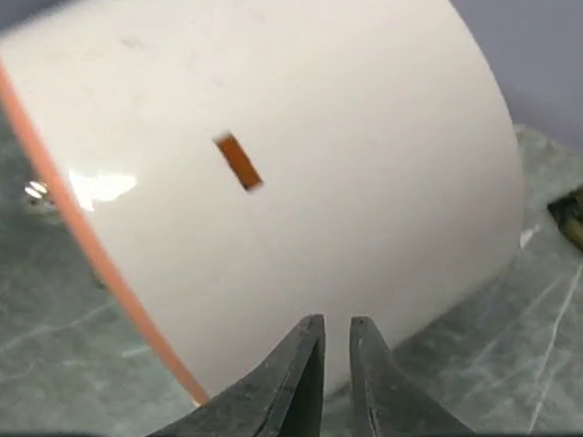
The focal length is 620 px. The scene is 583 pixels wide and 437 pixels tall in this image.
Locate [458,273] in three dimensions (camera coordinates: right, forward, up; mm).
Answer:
(73, 264, -24)

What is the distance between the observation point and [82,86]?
0.245 metres

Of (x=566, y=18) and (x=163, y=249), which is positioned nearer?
(x=163, y=249)

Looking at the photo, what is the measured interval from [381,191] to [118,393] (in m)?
0.302

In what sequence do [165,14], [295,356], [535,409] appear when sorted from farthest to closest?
[535,409] > [165,14] > [295,356]

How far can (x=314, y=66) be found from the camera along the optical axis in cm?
23.7

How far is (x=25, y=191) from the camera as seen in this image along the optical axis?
552 mm

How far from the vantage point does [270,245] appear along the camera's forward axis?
0.222m

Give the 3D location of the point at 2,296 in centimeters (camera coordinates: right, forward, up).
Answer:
(-22.7, 50.8, -6.3)

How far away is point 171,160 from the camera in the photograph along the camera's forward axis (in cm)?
22.6

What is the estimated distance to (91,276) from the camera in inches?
19.77

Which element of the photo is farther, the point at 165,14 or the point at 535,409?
the point at 535,409

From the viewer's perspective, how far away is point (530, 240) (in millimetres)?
447

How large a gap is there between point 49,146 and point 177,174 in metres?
0.049

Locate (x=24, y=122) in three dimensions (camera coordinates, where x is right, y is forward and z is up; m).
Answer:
(-0.098, 0.241, 0.035)

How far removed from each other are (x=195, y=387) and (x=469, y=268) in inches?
4.99

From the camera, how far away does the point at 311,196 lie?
225mm

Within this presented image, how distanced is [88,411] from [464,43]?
0.360 m

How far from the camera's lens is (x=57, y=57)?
258 millimetres

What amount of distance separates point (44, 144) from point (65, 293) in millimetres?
293

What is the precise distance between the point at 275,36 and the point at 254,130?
41mm

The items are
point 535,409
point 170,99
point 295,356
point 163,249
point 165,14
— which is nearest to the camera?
point 295,356

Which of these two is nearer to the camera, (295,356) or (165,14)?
(295,356)
